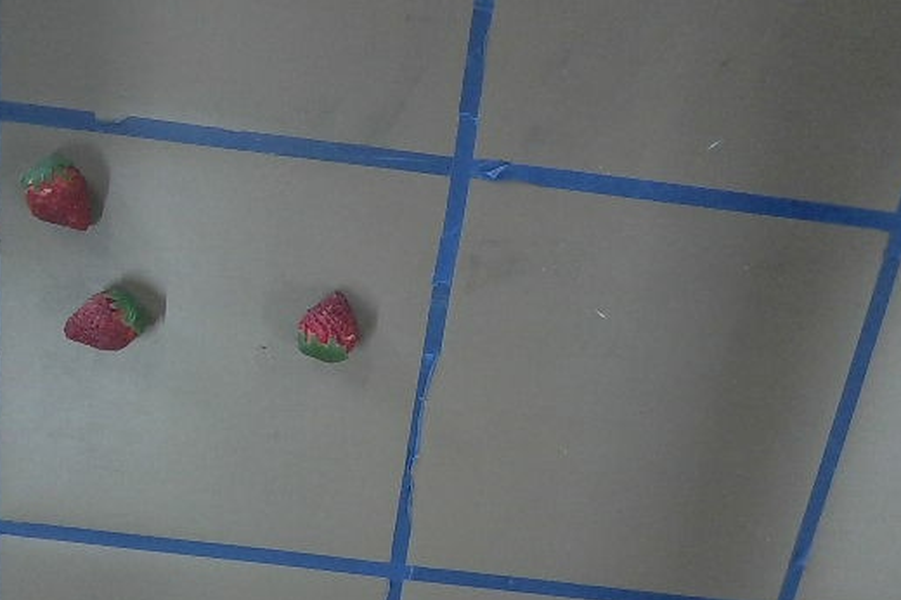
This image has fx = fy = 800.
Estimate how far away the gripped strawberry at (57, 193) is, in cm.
37.3
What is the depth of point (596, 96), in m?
0.401
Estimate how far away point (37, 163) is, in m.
0.412
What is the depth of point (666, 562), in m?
0.474
